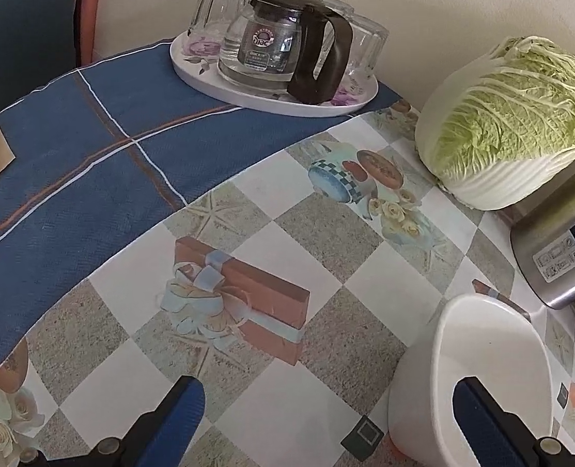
How far back is the spot at 433,186 relative to the spot at 86,127, as seen by the camera?
70mm

What's the depth of the spot at 142,332 in this frame?
156mm

Assess if the spot at 361,42 is at a larger distance from the camera than the spot at 128,176. Write 1 for yes and 0 for no.
1

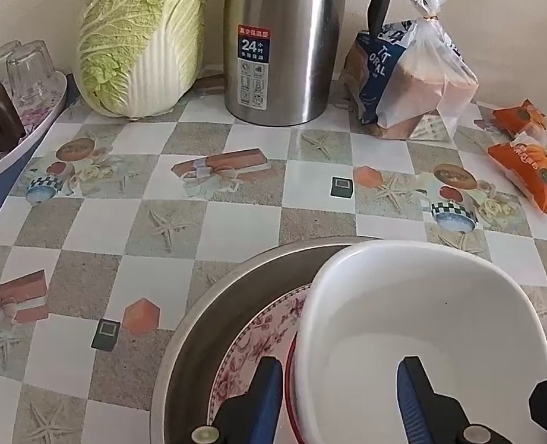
How far back is the spot at 477,173 relative to the spot at 298,415, as seen by the camera?
261mm

What's the depth of the spot at 430,153 in this frame?
377mm

Assess if the spot at 268,84 is at a larger distance from the camera than the spot at 446,333. Write 1 for yes and 0 for no.
1

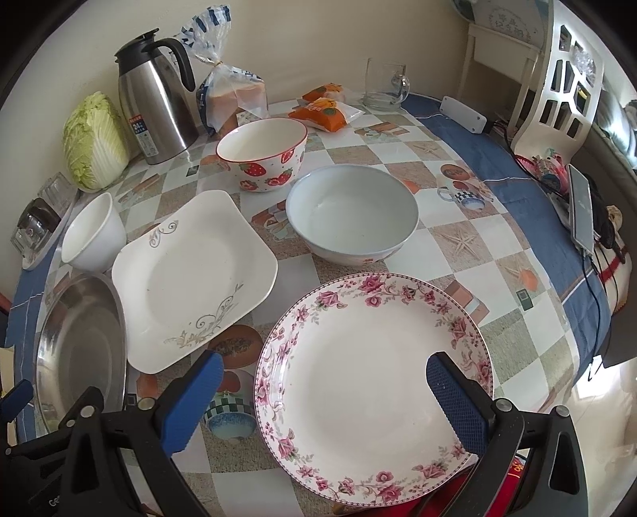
How far back is the spot at 287,91 relative to the spot at 343,231, as seen by the camera?
196mm

What's the depth of the spot at 447,350 in this frame?
177mm

Assess if the spot at 447,255 is at a larger distance from the camera than the spot at 248,297. Write 1 for yes and 0 for no.
1

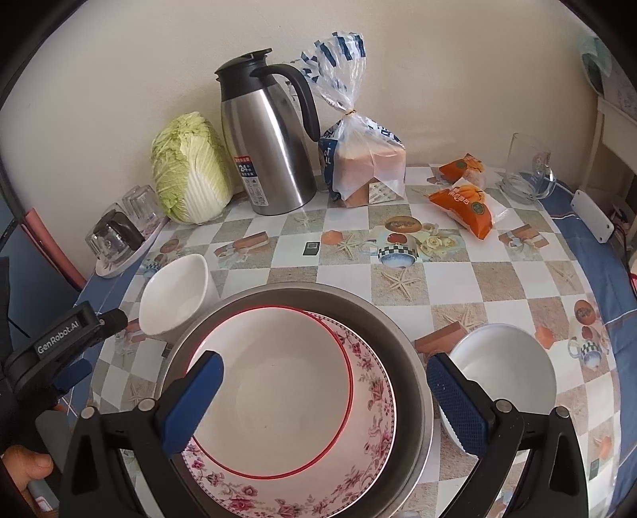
How far back is the spot at 246,335 relative to the spot at 411,474, as seen by the camera?
62mm

What's the depth of the spot at 195,372 in this frame?
85mm

Assess if the spot at 342,232 is at a larger distance from the camera than the spot at 378,280. Write 1 for yes and 0 for no.
1

